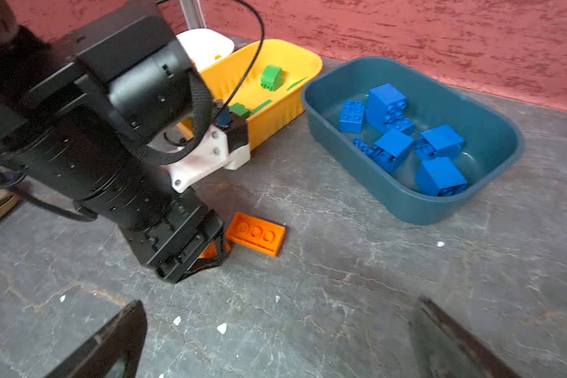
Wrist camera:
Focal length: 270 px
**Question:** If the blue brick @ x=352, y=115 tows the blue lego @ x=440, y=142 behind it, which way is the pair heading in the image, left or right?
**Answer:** Left.

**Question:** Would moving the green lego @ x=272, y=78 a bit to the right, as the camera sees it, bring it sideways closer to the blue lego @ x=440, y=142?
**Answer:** Yes.

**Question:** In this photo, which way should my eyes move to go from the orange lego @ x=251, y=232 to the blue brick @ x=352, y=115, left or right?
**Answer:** Right.

